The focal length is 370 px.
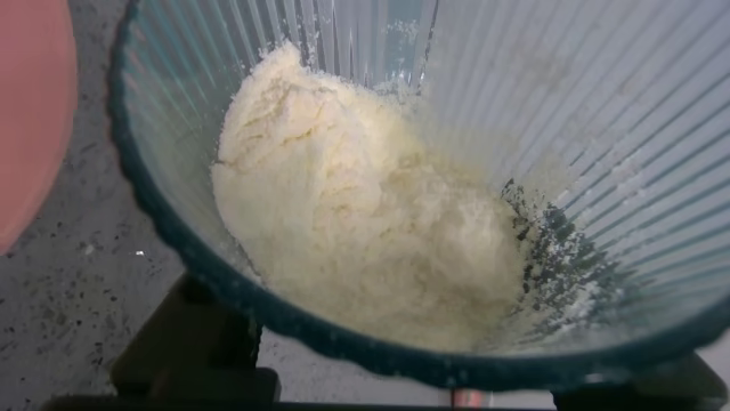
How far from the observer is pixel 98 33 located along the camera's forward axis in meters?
0.16

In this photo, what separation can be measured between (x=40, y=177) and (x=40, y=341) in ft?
0.31

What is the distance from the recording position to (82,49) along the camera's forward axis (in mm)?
153

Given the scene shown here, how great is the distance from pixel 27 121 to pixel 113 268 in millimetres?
97

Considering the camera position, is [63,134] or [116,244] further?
[116,244]

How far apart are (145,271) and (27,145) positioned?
4.13 inches

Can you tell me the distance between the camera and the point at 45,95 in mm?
88

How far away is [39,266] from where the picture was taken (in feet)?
0.46

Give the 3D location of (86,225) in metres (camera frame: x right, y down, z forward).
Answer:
(-0.117, 0.007, 0.155)

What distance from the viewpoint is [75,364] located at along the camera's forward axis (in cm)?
15.3

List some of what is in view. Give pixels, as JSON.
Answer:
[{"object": "cup", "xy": [548, 136]}]

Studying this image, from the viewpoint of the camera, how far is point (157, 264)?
18.2 cm

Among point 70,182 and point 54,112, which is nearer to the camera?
point 54,112

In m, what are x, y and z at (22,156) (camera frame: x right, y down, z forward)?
(-0.080, -0.012, 0.086)

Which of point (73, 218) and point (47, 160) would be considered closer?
point (47, 160)

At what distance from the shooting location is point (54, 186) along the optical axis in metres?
0.14

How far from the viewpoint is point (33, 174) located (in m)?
0.09

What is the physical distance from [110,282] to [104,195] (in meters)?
0.04
